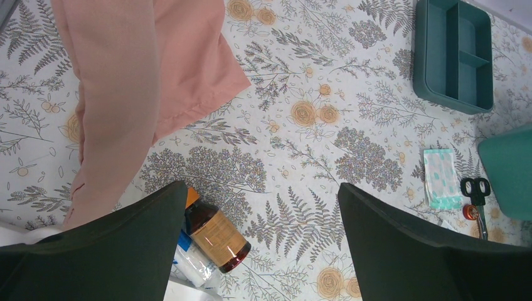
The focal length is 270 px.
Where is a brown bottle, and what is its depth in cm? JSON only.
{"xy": [213, 232], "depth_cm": 29.0}
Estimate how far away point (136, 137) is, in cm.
18.4
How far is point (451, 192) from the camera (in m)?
0.441
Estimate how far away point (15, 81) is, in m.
0.301
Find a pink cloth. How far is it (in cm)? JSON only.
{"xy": [172, 65], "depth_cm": 34.0}
